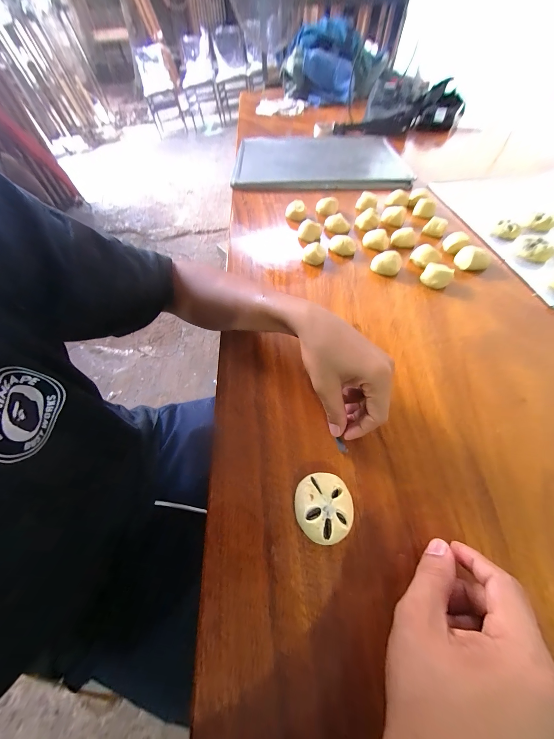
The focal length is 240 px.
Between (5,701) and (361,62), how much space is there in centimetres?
255.0

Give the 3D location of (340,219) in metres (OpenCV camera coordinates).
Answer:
(0.128, -0.300, 0.476)

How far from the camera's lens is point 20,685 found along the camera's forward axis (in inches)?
25.14

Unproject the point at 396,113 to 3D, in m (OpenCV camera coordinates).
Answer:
(0.378, -0.810, 0.749)

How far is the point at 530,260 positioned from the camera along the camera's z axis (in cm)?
41.1

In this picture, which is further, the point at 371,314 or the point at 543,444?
the point at 371,314

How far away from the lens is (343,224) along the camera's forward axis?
0.475 metres

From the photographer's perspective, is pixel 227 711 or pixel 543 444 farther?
pixel 543 444

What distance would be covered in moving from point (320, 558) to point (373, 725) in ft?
0.286

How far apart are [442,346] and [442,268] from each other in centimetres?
14.7

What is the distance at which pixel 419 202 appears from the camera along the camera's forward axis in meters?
0.499

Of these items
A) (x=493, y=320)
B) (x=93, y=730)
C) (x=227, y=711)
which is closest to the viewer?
(x=227, y=711)

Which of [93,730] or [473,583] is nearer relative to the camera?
[473,583]

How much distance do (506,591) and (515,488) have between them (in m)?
0.127

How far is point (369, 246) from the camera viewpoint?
1.452ft

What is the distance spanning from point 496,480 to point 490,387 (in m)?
0.106

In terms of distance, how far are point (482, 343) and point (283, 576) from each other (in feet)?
1.171

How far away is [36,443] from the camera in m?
0.225

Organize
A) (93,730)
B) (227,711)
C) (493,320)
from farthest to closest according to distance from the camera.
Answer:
(93,730)
(493,320)
(227,711)

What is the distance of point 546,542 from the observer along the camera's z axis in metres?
0.210

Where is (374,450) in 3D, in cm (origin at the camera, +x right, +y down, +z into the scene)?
(10.4, 8.7, 25.3)

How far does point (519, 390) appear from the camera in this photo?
28.0 cm

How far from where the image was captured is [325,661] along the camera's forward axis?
0.170m
